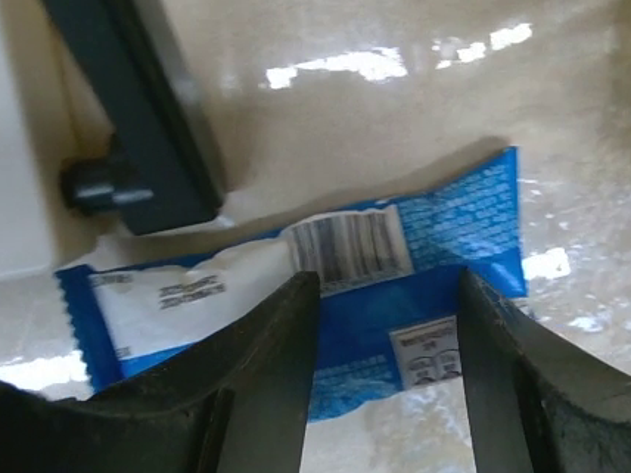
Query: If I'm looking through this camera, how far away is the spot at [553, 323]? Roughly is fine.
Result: Roughly 17 cm from the viewpoint.
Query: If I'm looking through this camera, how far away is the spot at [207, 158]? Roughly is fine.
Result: Roughly 14 cm from the viewpoint.
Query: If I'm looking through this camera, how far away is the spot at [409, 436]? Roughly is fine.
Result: Roughly 18 cm from the viewpoint.
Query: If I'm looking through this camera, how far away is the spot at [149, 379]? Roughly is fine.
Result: Roughly 8 cm from the viewpoint.
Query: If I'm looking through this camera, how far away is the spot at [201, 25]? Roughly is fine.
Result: Roughly 15 cm from the viewpoint.
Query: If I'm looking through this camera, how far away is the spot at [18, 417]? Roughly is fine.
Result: Roughly 4 cm from the viewpoint.
